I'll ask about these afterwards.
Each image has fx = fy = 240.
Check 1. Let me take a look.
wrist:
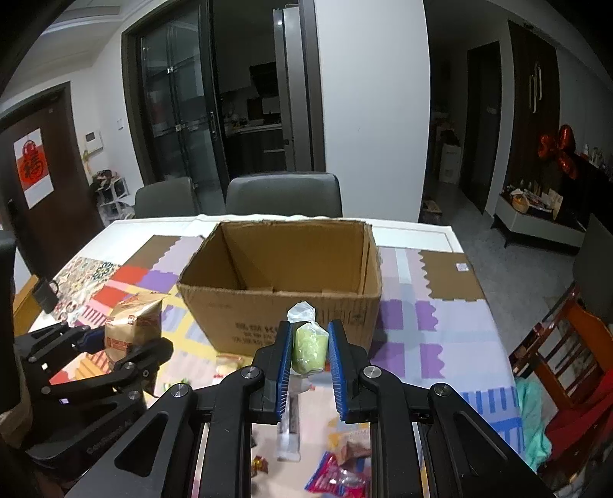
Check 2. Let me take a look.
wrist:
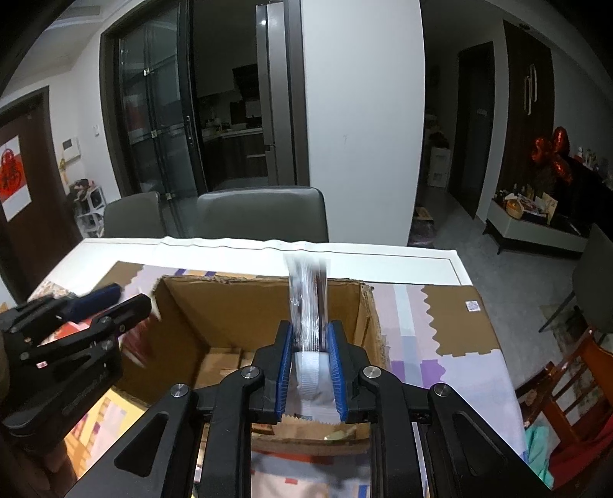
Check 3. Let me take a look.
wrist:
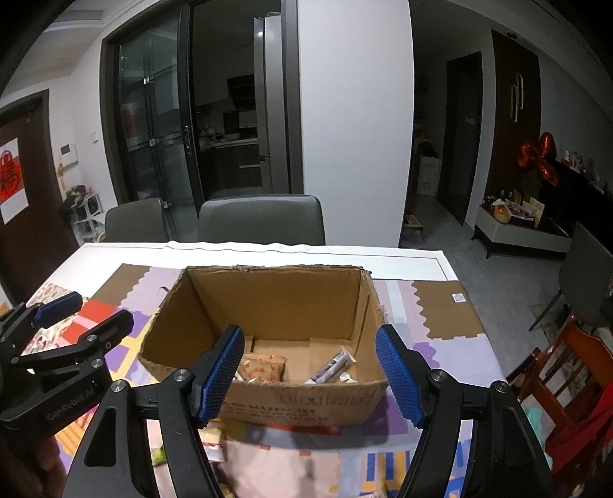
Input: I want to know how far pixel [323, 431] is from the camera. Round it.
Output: 10 inches
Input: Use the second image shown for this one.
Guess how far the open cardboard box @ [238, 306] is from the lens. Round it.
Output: 10 inches
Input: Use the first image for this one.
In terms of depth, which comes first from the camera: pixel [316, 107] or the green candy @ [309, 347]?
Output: the green candy @ [309, 347]
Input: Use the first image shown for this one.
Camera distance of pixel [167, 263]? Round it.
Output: 22 inches
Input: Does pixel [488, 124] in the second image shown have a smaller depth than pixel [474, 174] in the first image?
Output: yep
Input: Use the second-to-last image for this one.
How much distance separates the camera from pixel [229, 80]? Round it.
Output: 99 inches
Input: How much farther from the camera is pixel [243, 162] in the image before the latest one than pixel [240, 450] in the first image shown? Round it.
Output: 121 inches
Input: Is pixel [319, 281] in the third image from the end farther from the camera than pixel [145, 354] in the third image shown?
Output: yep
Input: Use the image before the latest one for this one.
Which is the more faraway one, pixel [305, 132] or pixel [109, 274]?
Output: pixel [305, 132]
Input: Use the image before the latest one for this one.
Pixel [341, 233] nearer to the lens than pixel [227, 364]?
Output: nope
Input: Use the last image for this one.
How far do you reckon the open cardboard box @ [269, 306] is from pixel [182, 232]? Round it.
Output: 70 inches
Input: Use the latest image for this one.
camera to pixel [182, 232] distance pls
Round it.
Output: 68 inches
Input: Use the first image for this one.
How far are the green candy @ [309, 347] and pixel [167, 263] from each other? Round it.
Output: 23 inches
